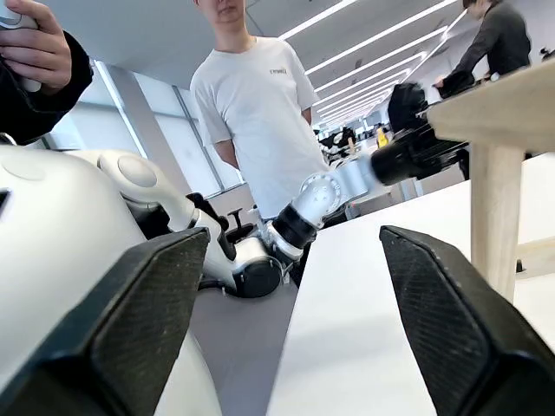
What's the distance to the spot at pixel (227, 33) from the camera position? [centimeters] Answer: The camera is 91.2 centimeters from the spot at pixel (227, 33).
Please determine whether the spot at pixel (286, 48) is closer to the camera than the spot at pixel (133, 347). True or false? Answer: false
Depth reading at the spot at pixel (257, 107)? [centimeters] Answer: Somewhere near 95.8 centimeters.
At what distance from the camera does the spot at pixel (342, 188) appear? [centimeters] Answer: 35.0 centimeters or so.
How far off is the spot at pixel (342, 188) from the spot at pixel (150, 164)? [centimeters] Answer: The distance is about 24.3 centimeters.
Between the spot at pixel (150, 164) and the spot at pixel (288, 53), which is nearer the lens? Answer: Pretty sure it's the spot at pixel (150, 164).
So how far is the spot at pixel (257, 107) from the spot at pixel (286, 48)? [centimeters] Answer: It comes to 24.5 centimeters.
